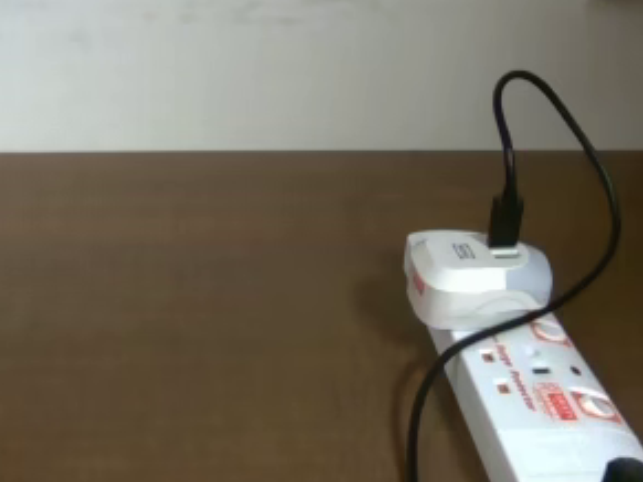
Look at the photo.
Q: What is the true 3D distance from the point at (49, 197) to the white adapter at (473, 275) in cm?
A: 32.6 centimeters
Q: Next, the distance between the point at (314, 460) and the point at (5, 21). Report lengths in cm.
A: 42.5 centimeters
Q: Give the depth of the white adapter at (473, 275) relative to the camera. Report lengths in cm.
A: 37.2 centimeters
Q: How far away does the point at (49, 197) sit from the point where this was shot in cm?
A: 52.7 centimeters
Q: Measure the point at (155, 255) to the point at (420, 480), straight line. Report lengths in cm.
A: 23.2 centimeters
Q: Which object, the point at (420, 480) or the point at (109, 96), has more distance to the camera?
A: The point at (109, 96)
